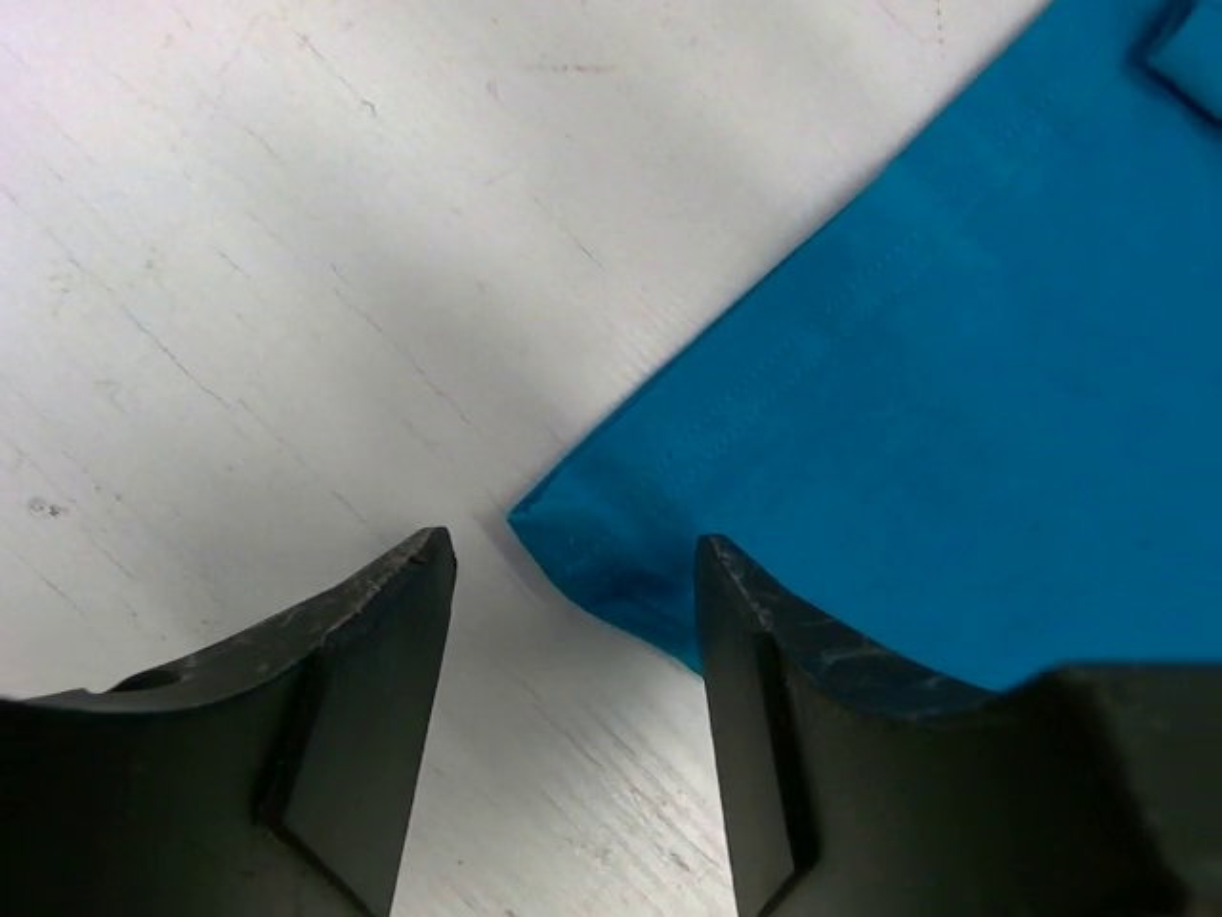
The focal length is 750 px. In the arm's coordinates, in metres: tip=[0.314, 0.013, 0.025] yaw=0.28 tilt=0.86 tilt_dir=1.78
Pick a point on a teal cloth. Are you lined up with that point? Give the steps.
Teal cloth: pixel (951, 419)
Where the gripper would land if lowered vertically: (567, 542)
Error right in the image ≈ 0.083 m
Error up in the image ≈ 0.026 m
Image right, in the arm's axes = (cos(yaw), sin(yaw)) = (cos(0.28), sin(0.28)) = (0.961, 0.276)
Image up, in the arm's axes = (-sin(yaw), cos(yaw)) = (-0.276, 0.961)
Move = error right × image right + error up × image up = 0.083 × (0.961, 0.276) + 0.026 × (-0.276, 0.961) = (0.073, 0.048) m
New position = tip + move = (0.314, 0.013) + (0.073, 0.048) = (0.387, 0.061) m
Distance to move = √(0.073² + 0.048²) = 0.087 m
Lined up (within 0.02 m)? 0.087 ≥ 0.02, so no
